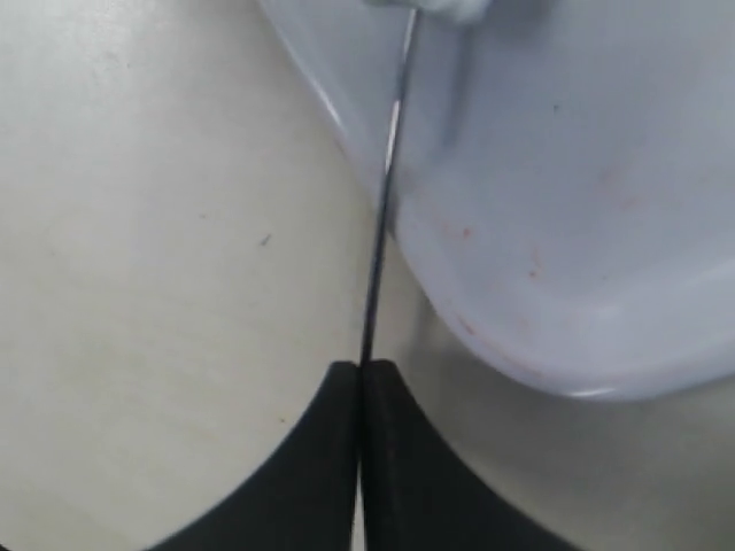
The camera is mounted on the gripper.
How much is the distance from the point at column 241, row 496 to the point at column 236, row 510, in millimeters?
4 millimeters
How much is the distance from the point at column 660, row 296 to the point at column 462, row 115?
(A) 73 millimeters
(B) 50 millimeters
(B) 50 millimeters
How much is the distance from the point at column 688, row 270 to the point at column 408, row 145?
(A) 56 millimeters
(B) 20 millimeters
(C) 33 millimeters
(A) 56 millimeters
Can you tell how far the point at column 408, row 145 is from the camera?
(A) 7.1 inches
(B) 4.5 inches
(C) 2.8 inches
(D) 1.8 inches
(B) 4.5 inches
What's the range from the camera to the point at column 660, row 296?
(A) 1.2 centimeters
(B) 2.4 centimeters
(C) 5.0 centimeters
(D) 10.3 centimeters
(D) 10.3 centimeters
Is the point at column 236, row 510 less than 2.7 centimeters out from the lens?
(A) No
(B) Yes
(A) No
